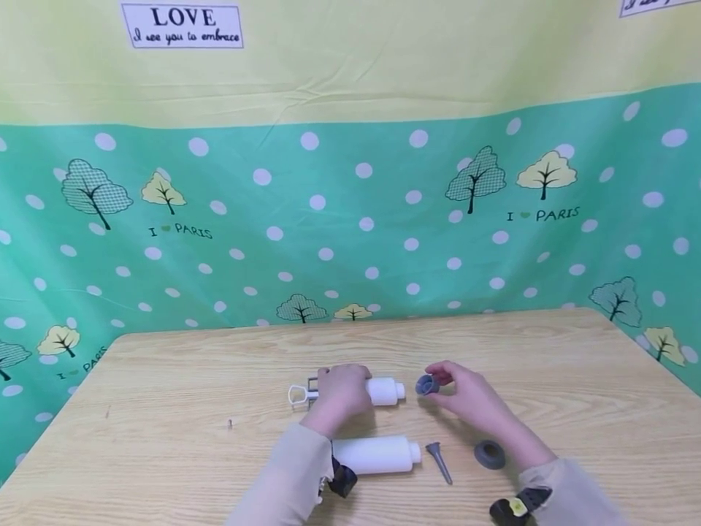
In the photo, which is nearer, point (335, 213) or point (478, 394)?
point (478, 394)

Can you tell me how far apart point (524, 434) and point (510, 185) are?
1.344 ft

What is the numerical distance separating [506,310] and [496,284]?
0.101 metres

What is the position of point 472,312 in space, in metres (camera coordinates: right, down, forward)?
(0.249, 0.114, 0.729)

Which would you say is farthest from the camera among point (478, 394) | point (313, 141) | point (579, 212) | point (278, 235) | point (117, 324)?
point (117, 324)

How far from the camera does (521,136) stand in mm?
547

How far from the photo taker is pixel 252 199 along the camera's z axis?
509mm

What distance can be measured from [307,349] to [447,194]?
1.289 feet

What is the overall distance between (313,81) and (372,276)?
0.355 meters

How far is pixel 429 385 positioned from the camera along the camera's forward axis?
51.3 centimetres

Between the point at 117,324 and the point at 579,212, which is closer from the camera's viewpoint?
the point at 579,212

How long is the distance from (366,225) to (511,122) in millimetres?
270

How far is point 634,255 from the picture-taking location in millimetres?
635

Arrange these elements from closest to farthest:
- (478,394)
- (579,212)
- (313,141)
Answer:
(478,394), (313,141), (579,212)

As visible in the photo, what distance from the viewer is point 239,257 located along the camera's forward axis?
0.583m

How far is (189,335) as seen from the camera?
676mm

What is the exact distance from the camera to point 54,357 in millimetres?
571

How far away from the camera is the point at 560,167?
0.558 m

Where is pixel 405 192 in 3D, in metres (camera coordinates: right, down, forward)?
(0.087, -0.125, 0.557)

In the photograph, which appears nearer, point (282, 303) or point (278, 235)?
point (278, 235)

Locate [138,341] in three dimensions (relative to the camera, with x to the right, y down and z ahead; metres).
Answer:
(-0.441, 0.181, 0.670)

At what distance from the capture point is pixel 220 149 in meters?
0.464

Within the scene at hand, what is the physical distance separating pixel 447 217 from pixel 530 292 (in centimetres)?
25.9
